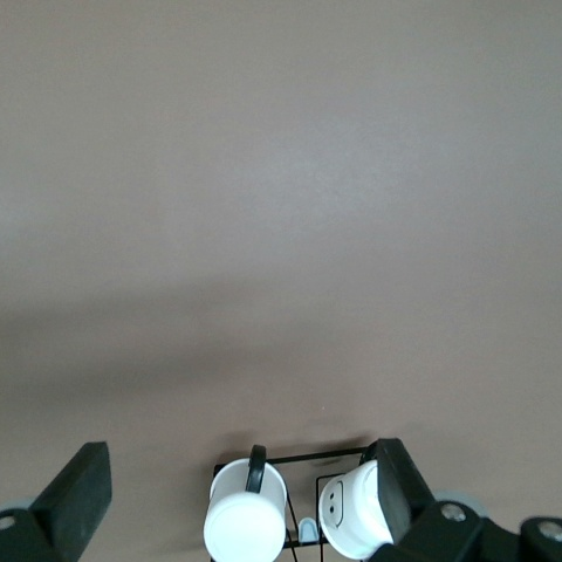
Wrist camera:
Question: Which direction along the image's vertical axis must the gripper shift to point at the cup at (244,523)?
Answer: down

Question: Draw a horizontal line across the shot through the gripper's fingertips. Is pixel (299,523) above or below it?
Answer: below

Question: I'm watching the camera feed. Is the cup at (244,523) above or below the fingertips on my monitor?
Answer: below

